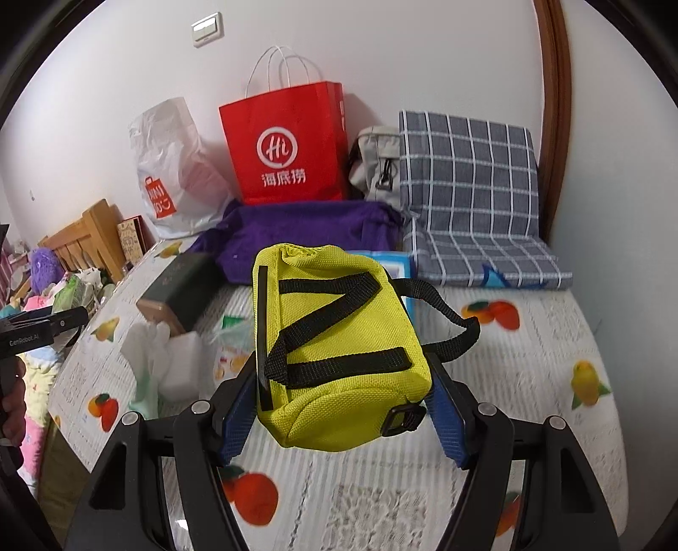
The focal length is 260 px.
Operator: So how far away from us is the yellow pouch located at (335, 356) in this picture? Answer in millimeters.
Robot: 104 mm
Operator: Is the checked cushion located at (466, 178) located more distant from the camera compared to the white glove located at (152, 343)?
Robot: Yes
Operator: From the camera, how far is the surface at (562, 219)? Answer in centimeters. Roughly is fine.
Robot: 44 cm
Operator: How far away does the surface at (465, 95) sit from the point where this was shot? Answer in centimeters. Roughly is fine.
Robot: 41 cm
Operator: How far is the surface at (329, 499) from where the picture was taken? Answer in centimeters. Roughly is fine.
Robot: 16 cm
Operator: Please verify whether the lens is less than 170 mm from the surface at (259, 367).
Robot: Yes
